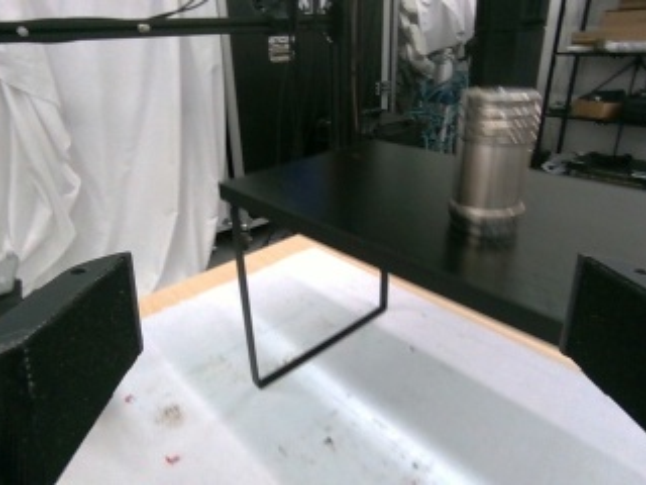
- distance camera the grey can at (493,164)
- about 23.9 centimeters
- Estimate the real-world distance between point (503,209) and the grey can at (493,164).
- about 2.7 centimeters
- So how far is point (77,170) from point (148,439)?
- about 144.7 centimeters
- Work out how far point (503,209) is from the camera's viewpoint.
- about 24.9 centimeters
- State how much farther from the camera point (166,106) is than point (19,45).
- about 33.0 centimeters
- which is nearer, point (77,170) or point (291,417)
- point (291,417)
